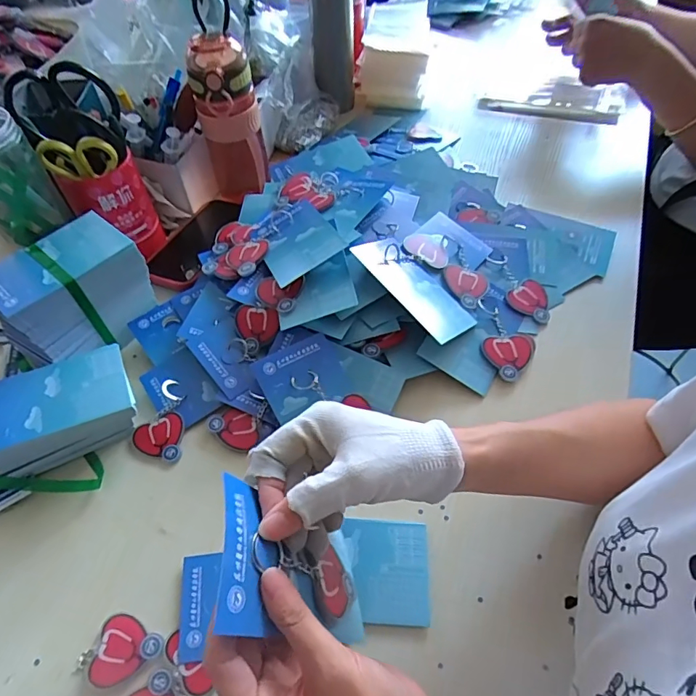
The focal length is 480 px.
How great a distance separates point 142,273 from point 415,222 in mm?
315

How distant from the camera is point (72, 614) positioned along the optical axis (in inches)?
14.07

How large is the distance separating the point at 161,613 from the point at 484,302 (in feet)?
1.420

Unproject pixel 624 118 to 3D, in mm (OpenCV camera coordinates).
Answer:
(432, -353, 809)

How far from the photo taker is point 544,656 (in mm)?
340

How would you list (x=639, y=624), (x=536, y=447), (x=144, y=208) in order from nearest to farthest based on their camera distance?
(x=639, y=624), (x=536, y=447), (x=144, y=208)

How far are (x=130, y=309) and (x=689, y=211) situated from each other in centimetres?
90.2

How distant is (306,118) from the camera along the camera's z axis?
31.09 inches

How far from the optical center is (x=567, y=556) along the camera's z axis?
1.253 ft

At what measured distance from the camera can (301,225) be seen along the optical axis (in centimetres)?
55.0

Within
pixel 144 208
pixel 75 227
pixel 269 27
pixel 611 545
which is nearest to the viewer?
pixel 611 545

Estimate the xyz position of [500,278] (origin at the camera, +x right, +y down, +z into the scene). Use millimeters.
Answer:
(175, -76, 569)

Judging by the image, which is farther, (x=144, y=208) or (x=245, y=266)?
(x=144, y=208)

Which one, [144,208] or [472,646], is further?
[144,208]

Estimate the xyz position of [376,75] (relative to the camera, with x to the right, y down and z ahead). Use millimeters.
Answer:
(46, -441, 839)

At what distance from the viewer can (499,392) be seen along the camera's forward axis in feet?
1.586

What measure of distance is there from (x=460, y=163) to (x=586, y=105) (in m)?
0.289

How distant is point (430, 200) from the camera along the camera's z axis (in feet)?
2.091

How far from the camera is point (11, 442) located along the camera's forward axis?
1.289 feet

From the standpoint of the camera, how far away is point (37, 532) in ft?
1.314

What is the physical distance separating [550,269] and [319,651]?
50.6 centimetres

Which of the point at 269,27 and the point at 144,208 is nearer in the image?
the point at 144,208

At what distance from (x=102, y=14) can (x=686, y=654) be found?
3.795ft
